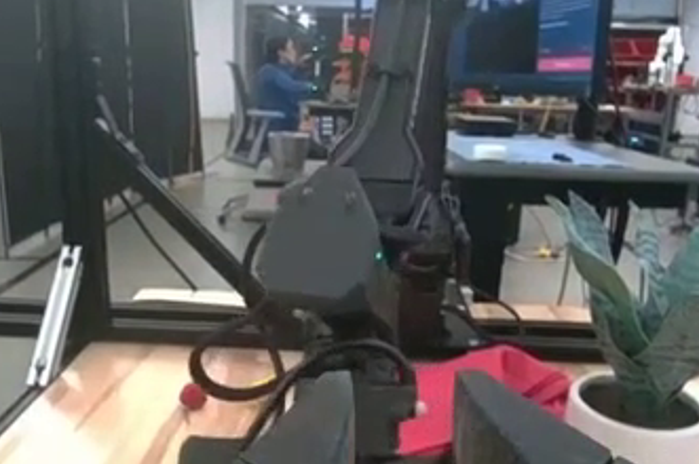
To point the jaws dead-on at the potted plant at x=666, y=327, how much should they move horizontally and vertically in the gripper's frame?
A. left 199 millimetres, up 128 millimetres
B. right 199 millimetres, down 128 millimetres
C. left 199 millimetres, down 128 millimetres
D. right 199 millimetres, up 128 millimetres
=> B
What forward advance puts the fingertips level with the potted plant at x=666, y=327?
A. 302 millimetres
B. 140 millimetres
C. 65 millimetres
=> A
